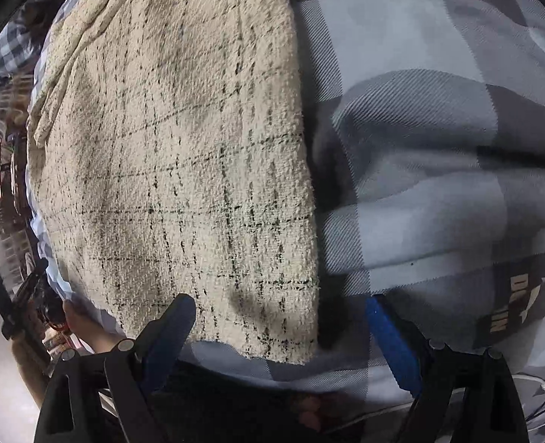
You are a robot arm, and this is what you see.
Depth of the spot at pixel x=300, y=92 from the viewer?
(a) 15.1 cm
(b) 10.3 cm
b

how far is it the spot at pixel x=200, y=228 to the spot at pixel x=127, y=239
(a) 9.0 cm
(b) 30.6 cm
(c) 16.6 cm
a

Camera-wise, the spot at pixel x=109, y=138 or the spot at pixel x=388, y=328, which is closer?
(a) the spot at pixel x=388, y=328
(b) the spot at pixel x=109, y=138
a

Please tell me the depth of the spot at pixel x=200, y=228 as seen from the camera.
(a) 13.5 cm
(b) 86.7 cm
(c) 25.1 cm
(d) 46.7 cm
a

Is the separation between the spot at pixel x=127, y=239 and the camera under 36 cm?
(a) Yes
(b) No
a

